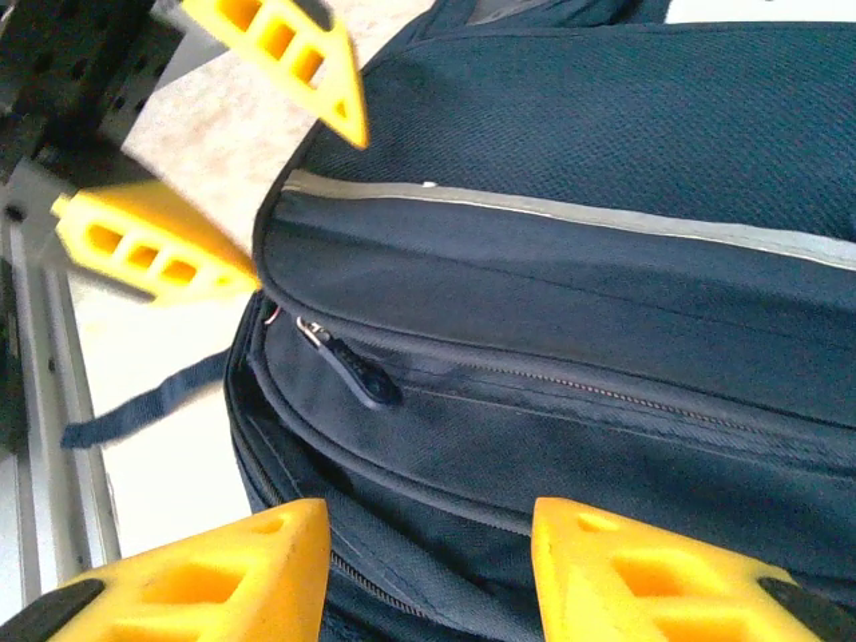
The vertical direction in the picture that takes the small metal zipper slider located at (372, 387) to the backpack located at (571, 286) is up.
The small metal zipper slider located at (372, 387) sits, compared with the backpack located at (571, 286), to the left in the photo.
